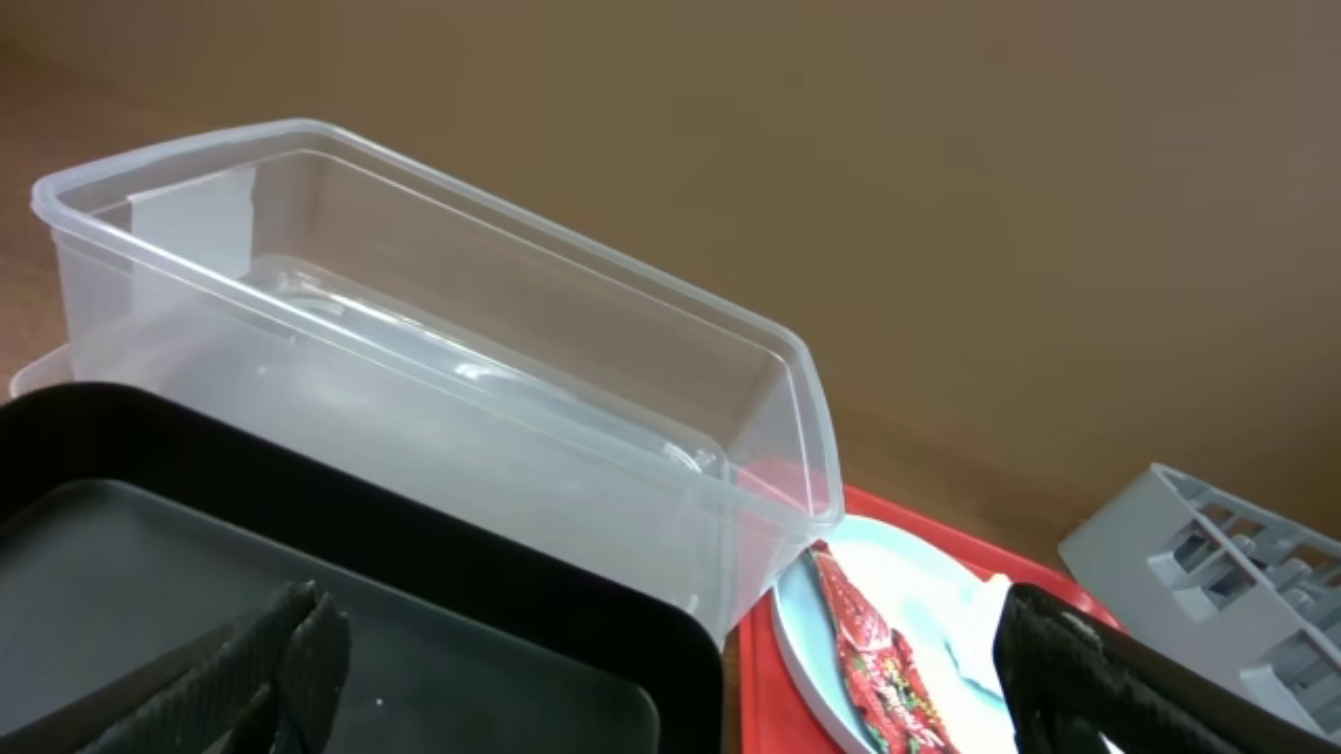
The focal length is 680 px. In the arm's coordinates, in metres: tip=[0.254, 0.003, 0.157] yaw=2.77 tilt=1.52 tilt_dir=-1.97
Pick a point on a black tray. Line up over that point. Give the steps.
Black tray: pixel (518, 658)
Where the gripper would land: below the image
Offset right in the image ≈ 0.009 m
Offset up in the image ≈ 0.116 m
Image right, in the arm's axes = (cos(yaw), sin(yaw)) = (cos(2.77), sin(2.77)) = (-0.932, 0.363)
Image up, in the arm's axes = (-sin(yaw), cos(yaw)) = (-0.363, -0.932)
Move = offset right × image right + offset up × image up = 0.009 × (-0.932, 0.363) + 0.116 × (-0.363, -0.932) = (-0.050, -0.105) m
New position = tip + move = (0.254, 0.003) + (-0.050, -0.105) = (0.204, -0.102) m
Length of the move = √((-0.050)² + (-0.105)²) = 0.116 m
Lined up already (within 0.02 m)? 0.116 ≥ 0.02, so no
